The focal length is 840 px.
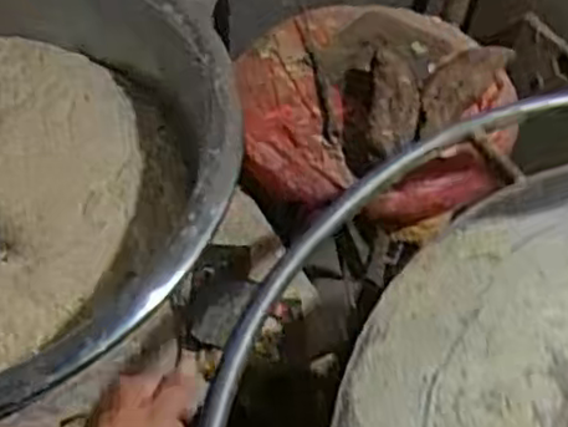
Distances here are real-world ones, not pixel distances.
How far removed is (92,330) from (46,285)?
14.2cm

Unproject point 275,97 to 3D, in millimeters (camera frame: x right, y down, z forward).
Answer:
(-11, -133, 965)

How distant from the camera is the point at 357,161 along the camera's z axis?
89.6 cm

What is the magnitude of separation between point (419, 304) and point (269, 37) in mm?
468

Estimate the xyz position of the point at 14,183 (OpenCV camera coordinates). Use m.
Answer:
(-0.286, -0.031, 0.861)

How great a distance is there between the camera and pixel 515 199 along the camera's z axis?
70.0 centimetres

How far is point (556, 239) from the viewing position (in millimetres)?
668

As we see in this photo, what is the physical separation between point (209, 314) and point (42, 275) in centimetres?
16.6

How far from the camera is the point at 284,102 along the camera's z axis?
0.971 m

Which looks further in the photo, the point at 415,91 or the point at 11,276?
the point at 415,91

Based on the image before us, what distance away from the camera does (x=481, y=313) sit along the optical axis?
0.629 metres

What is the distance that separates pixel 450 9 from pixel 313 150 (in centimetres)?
59.2

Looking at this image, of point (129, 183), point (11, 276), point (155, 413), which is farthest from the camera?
point (129, 183)

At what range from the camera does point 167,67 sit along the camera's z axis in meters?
0.923

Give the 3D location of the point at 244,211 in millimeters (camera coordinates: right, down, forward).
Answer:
(-46, -3, 936)

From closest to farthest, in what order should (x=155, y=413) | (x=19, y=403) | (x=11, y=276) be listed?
(x=155, y=413), (x=19, y=403), (x=11, y=276)

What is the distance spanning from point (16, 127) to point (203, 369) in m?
0.349

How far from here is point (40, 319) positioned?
738mm

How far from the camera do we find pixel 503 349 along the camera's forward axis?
0.613m

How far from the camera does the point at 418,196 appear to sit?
0.902 metres

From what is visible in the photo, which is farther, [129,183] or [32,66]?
[32,66]

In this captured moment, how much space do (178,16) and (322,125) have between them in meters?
0.206
